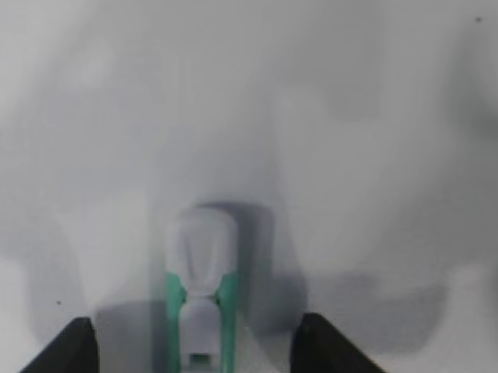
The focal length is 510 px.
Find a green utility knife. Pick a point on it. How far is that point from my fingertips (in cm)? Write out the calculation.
Where the fingertips would meet: at (191, 331), depth ~ 12.1 cm
Green utility knife: at (202, 285), depth ~ 10.7 cm
Forward = object depth - fingertip depth = 10.7 - 12.1 = -1.4 cm
Right of the fingertips ~ 0.2 cm
Down from the fingertips ~ -1.2 cm
Straight-line distance = sqrt(forward**2 + right**2 + down**2) = sqrt((-1.4)**2 + 0.2**2 + (-1.2)**2) = 1.9 cm
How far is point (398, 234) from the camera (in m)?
0.12
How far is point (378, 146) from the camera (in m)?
0.11
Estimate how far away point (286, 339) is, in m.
0.12
